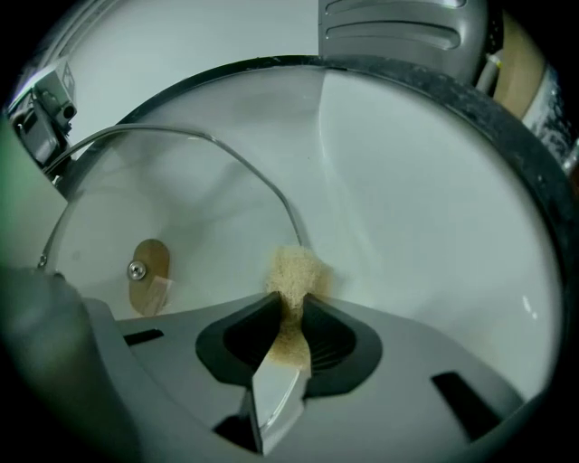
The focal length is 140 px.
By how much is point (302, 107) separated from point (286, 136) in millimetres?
47

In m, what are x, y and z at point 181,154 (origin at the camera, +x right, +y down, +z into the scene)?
(-0.146, -0.101, 0.143)

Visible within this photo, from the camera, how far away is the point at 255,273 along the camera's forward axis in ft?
0.464

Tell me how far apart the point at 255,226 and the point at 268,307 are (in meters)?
0.093

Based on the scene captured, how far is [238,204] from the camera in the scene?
158mm

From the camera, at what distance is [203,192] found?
152mm

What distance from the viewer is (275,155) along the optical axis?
164 mm

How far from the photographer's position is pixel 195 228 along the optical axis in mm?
144

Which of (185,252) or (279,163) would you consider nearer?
(185,252)

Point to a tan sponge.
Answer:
[295, 270]

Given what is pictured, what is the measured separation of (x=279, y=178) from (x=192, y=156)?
12.2 centimetres

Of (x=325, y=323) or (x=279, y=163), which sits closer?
(x=325, y=323)

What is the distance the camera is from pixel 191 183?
0.149 meters

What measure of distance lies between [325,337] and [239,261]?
0.361 ft

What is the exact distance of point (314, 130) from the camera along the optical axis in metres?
0.162

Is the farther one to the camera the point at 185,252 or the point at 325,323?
the point at 185,252

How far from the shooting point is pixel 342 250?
15.0cm

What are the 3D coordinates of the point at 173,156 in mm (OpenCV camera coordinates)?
(-158, -98, 140)
